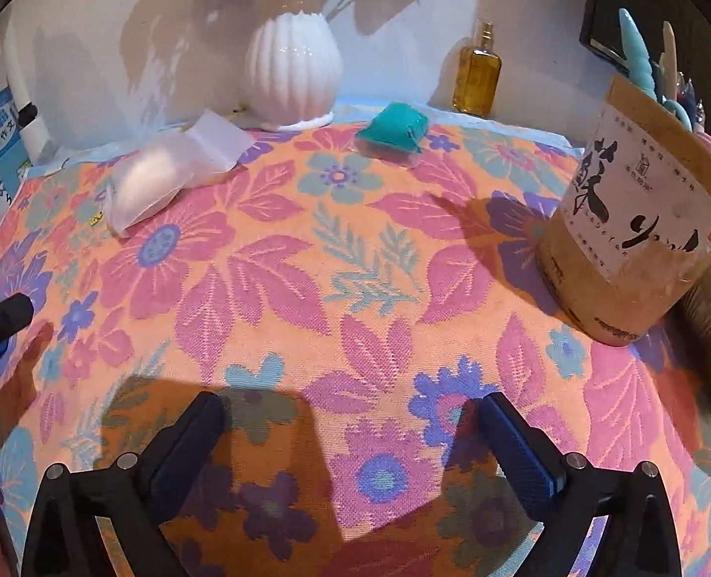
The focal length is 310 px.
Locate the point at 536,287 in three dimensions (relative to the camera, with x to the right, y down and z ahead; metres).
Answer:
(0.099, -0.002, 0.147)

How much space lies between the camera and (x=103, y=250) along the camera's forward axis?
0.159 meters

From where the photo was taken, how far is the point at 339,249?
158mm

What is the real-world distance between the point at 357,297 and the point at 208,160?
5.66 inches

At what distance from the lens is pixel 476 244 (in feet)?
0.539

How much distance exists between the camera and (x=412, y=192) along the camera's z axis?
192 millimetres

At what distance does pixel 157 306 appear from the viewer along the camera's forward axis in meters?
0.132

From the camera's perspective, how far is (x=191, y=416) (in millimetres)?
82

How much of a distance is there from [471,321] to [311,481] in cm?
9.6

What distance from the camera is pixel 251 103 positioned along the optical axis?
0.765ft

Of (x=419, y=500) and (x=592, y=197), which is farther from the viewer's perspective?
(x=592, y=197)

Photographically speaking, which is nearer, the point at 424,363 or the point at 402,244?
the point at 424,363

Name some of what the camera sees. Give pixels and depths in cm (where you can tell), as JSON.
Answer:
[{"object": "white ribbed vase", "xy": [294, 75], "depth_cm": 20.4}, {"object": "white translucent pouch", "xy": [172, 169], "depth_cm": 16.9}, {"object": "amber bottle", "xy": [477, 72], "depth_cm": 28.1}, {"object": "brown cardboard tub", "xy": [632, 233]}]

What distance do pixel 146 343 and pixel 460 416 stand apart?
0.469ft

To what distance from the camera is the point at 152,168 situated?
0.162m

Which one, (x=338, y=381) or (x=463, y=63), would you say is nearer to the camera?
(x=338, y=381)

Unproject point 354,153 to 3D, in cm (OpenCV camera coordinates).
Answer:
(0.0, -10.5, 22.0)

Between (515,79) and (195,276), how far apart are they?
0.440 meters
